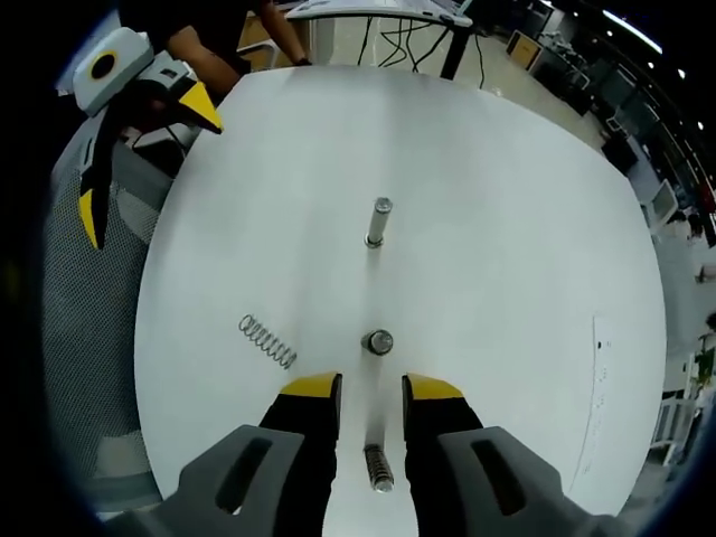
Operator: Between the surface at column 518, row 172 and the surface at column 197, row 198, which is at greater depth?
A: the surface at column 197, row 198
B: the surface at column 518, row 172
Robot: B
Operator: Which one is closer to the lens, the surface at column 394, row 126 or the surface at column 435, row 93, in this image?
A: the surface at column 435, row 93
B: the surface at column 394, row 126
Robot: B
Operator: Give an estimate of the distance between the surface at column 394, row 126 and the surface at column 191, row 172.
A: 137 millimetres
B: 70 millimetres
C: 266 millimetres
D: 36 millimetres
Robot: C
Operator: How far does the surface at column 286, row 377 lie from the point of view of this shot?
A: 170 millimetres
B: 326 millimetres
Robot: A
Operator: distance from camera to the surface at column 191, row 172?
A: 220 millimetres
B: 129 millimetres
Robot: A
